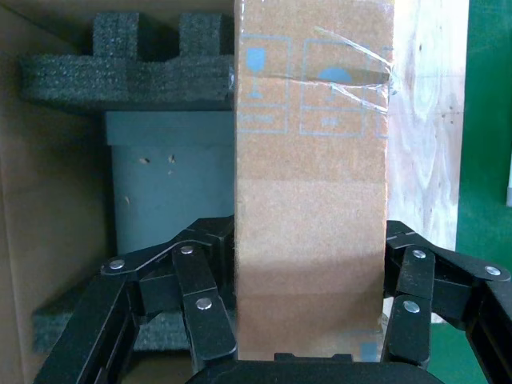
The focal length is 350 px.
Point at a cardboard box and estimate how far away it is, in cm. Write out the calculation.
Location: (314, 43)
Endpoints: (237, 179), (385, 180)
Size in the image = √((385 − 237)² + (180 − 179)²) = 148 px
True size ≈ 5.1 cm
Depth = focal length × true size / size in the image = 350 × 5.1 / 148 = 12.1 cm
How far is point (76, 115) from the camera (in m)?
0.43
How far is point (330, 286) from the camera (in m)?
0.12
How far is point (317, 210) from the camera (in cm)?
11.9
